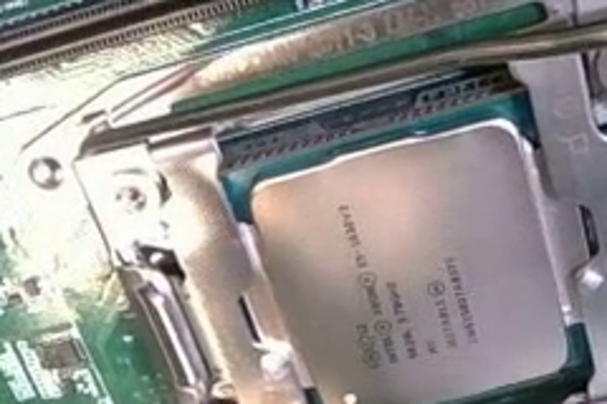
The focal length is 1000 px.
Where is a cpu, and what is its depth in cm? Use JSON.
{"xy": [438, 263], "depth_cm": 14.1}
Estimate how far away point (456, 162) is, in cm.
13.5
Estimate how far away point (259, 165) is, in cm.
13.8
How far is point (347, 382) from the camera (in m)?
0.150
